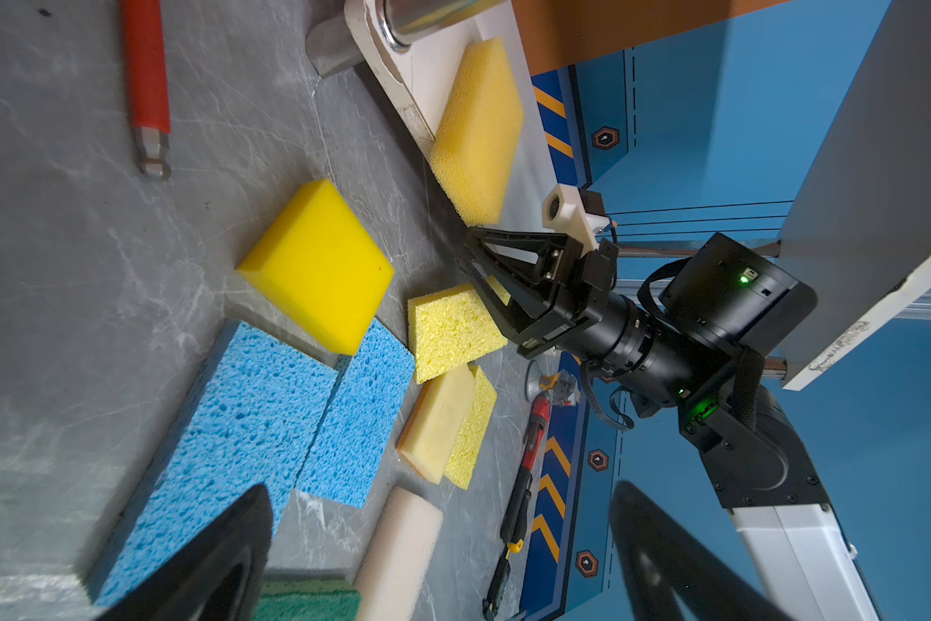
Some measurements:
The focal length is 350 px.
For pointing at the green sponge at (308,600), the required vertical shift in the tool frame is down.
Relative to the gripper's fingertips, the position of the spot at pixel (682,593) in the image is lower.
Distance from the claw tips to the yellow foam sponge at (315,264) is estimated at 153 mm.
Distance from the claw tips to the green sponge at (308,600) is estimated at 205 mm.
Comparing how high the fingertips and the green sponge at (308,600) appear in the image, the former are higher.
